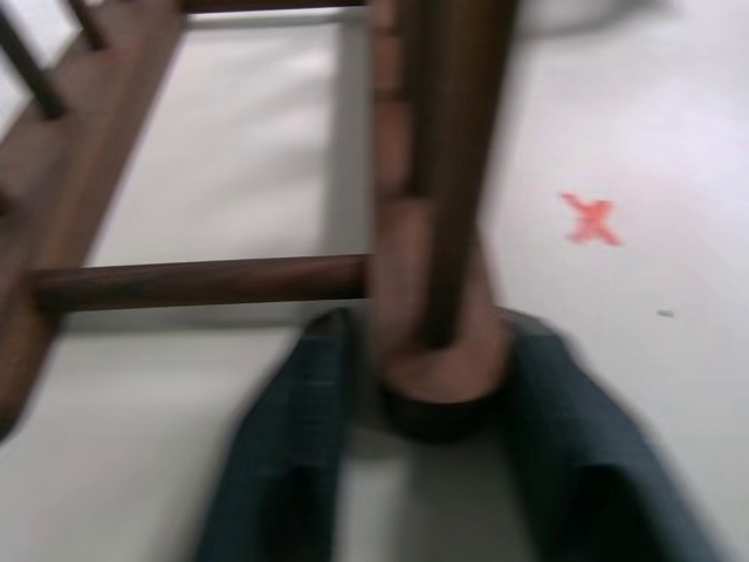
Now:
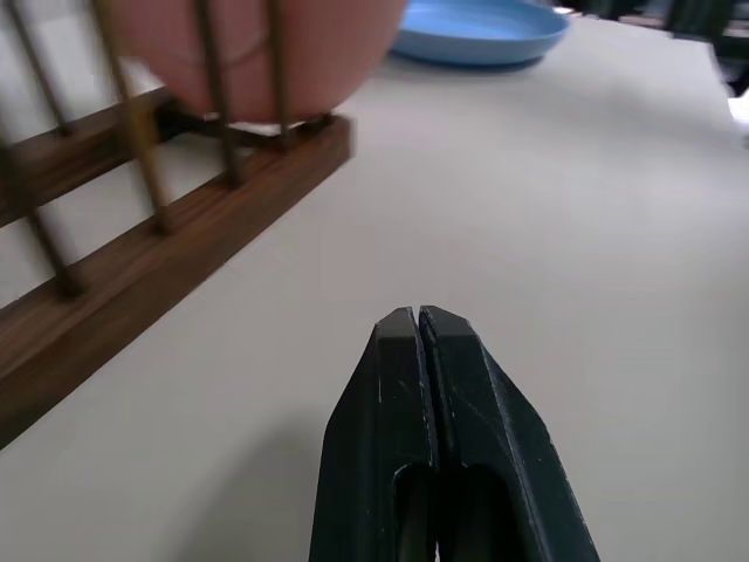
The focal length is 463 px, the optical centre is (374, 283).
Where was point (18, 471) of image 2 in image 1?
[123, 361]
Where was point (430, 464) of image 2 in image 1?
on the gripper
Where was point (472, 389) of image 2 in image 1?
on the gripper
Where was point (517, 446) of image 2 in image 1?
on the gripper
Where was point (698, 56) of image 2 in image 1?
out of view
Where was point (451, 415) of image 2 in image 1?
on the gripper
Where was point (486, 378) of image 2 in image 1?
on the gripper
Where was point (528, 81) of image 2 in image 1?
out of view
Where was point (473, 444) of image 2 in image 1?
on the gripper
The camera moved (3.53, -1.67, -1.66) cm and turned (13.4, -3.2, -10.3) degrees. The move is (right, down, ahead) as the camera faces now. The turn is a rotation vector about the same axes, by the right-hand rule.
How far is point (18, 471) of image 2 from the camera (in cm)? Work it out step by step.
Match in image 1: (123, 361)
Lens distortion: too large to triangulate
Depth ≈ 11.2 cm
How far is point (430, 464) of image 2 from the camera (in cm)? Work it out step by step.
Match in image 1: it moves with the camera, so can't triangulate
Depth ≈ 5.8 cm
